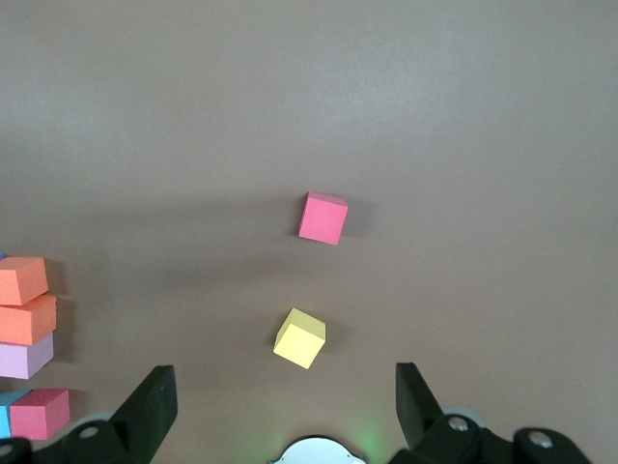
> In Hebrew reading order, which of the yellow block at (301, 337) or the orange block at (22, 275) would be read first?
the yellow block
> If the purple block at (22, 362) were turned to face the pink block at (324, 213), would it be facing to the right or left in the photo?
right
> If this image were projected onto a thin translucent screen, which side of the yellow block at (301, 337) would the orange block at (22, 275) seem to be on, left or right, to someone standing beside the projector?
left
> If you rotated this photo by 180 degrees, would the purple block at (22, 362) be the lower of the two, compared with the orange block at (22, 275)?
no
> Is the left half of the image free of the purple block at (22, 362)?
no
